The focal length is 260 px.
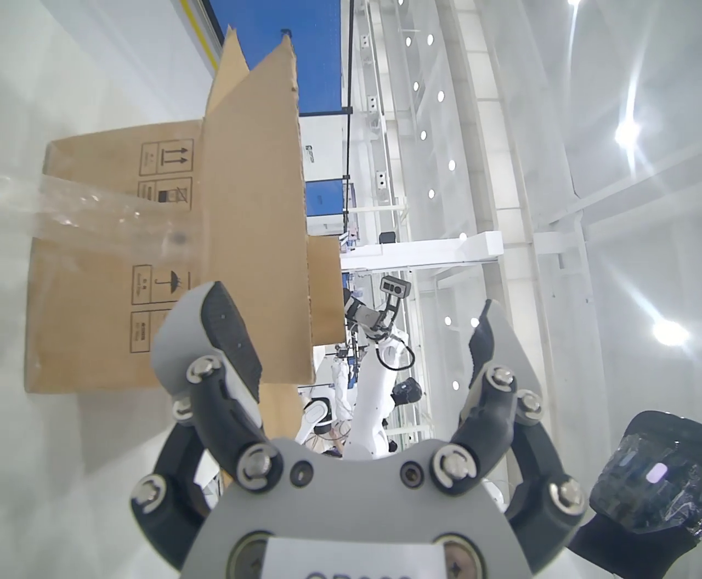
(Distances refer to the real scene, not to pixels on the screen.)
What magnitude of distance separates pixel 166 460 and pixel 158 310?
176mm

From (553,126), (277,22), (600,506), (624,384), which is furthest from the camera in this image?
(553,126)

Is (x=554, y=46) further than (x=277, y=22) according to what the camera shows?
Yes

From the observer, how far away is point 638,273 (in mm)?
3181

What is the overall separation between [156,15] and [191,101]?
0.463 metres

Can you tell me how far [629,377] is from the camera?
11.007 ft

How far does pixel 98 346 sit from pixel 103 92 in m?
0.320

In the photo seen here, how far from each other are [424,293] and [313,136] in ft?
15.389

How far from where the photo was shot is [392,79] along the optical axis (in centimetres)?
661.2

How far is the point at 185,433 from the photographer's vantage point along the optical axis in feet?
0.250

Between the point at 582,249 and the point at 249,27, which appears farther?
the point at 582,249

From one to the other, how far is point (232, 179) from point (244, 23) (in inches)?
102.80

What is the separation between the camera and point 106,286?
20.6 centimetres

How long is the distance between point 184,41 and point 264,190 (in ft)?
7.557

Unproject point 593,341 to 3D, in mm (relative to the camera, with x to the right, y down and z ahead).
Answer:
(3624, 816, 3857)

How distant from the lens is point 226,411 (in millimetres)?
70

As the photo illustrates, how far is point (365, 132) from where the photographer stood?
639.7 centimetres

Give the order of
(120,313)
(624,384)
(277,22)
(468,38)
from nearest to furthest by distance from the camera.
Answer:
(120,313)
(277,22)
(624,384)
(468,38)

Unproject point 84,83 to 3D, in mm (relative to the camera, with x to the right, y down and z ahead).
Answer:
(-311, -234, 263)

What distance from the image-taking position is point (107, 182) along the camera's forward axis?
0.719 ft

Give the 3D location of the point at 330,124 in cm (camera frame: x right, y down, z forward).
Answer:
(-30.3, -186.0, 291.0)

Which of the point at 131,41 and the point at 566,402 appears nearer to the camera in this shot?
the point at 131,41

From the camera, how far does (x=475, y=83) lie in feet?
16.113
